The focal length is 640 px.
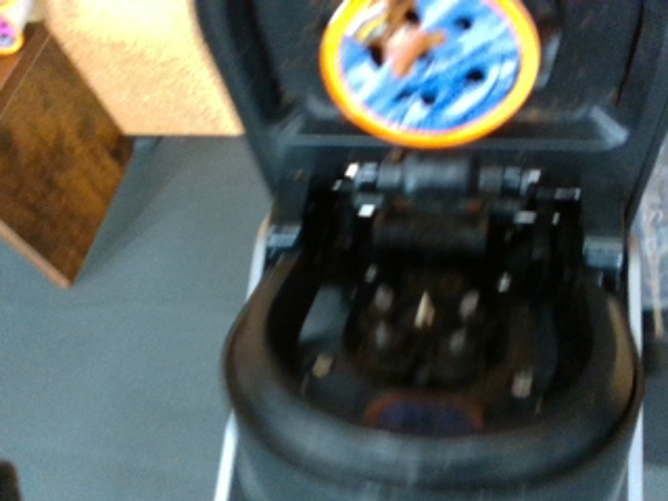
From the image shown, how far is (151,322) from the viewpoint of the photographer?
518 mm

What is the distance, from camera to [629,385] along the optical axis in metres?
0.145

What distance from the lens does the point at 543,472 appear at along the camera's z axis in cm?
12.8

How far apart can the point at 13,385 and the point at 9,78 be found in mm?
244

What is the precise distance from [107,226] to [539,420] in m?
0.536

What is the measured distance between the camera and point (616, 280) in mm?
182

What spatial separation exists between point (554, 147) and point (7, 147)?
46.2cm

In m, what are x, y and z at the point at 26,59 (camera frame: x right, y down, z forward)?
(-0.260, -0.155, 0.524)

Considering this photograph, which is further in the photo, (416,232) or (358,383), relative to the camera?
(416,232)

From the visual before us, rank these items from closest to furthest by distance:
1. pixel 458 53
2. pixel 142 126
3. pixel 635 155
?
1. pixel 458 53
2. pixel 635 155
3. pixel 142 126

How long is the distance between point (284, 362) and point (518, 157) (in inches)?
3.56

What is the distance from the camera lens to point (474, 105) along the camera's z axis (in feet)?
0.522

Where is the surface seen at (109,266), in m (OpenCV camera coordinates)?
(-0.208, 0.015, 0.568)

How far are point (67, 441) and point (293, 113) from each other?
0.382 m

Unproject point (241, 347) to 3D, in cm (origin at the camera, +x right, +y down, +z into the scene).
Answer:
(-2.6, 2.5, 16.0)

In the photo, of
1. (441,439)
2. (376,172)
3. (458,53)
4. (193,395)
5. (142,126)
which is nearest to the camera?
(441,439)

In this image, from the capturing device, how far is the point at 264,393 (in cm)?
14.5

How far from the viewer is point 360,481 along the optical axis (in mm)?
128

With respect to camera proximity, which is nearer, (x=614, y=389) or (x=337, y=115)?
(x=614, y=389)

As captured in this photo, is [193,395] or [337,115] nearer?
[337,115]

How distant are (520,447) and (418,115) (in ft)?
0.280

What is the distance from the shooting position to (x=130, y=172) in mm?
632

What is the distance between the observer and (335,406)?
13.8 cm
